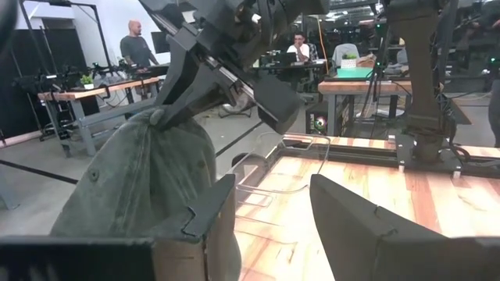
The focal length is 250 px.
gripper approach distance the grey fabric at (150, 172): 9 cm
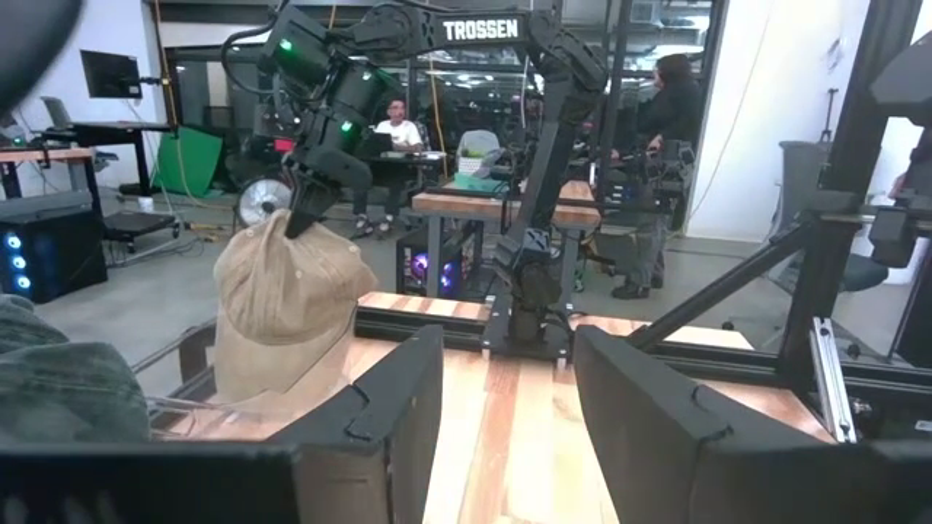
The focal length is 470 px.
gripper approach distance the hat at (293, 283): 34 cm
